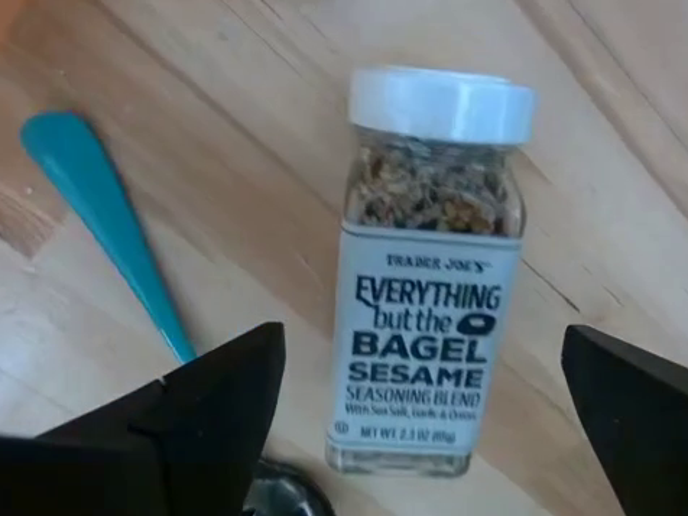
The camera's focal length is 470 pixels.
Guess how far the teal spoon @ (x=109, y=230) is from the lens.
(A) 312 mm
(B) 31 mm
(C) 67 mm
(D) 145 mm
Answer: D
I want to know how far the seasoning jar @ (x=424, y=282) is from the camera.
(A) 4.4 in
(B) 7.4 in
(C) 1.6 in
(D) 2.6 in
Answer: A
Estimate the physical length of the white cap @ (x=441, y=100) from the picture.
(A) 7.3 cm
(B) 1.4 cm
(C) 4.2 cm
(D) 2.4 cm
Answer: C
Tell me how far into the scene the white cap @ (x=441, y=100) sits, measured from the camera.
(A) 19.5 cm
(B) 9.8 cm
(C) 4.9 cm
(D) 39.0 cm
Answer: B
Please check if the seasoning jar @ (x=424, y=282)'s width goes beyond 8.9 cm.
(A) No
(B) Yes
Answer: A
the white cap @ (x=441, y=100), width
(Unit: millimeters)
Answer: 14 mm
